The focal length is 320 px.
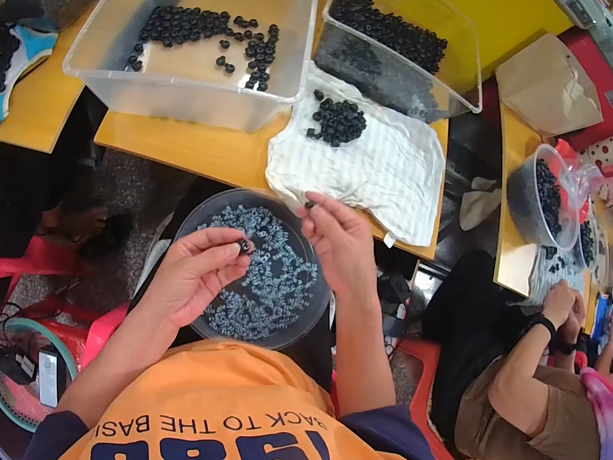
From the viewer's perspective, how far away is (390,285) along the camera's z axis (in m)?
0.792

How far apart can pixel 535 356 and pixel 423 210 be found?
1.305 ft

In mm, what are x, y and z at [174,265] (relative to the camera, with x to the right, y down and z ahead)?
(-133, 35, 304)

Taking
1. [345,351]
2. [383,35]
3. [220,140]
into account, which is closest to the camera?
[345,351]

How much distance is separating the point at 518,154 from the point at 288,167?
585 millimetres

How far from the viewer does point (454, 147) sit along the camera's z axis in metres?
1.206

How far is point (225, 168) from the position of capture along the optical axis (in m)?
0.447

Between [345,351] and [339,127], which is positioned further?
[339,127]

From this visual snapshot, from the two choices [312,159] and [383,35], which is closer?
[312,159]

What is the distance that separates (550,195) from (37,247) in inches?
45.32

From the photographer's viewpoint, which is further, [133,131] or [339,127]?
[339,127]

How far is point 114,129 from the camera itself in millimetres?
404

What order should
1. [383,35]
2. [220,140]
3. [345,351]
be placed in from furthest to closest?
[383,35] → [220,140] → [345,351]

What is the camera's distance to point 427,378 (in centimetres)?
75.5

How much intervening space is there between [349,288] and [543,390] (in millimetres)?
458

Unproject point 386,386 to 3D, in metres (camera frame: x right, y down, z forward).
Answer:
(0.114, 0.215, 0.400)

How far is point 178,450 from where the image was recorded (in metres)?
0.195

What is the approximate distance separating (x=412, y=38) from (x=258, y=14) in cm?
33.7

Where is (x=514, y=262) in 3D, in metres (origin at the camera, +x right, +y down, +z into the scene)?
(0.447, 0.061, 0.581)

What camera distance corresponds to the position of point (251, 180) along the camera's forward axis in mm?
455

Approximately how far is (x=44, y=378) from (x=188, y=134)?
1.824 ft

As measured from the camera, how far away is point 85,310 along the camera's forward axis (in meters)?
0.734

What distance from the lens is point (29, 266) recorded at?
46.6 cm
